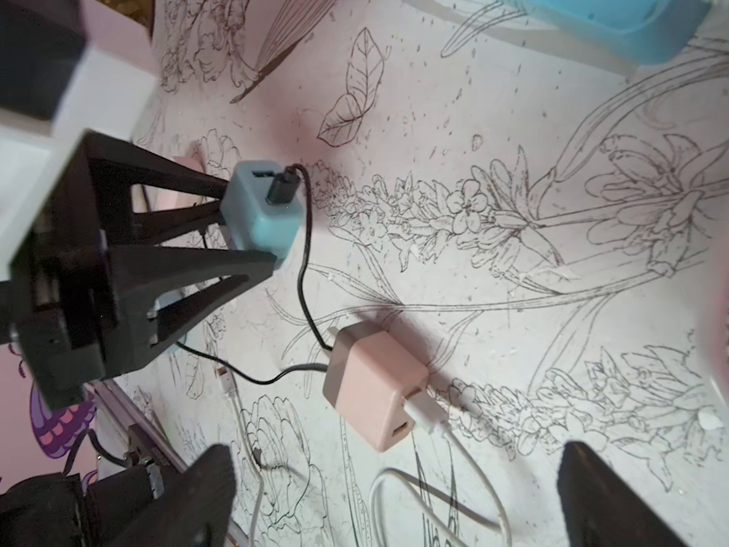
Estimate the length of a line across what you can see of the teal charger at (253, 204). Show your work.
Real size ≈ 4.5 cm
Edges: (225, 191), (300, 227)
Size in pixels = √((300 - 225)² + (227 - 191)²) = 83 px
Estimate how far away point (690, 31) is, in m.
0.12
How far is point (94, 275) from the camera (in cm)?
15.9
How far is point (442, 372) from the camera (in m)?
0.20
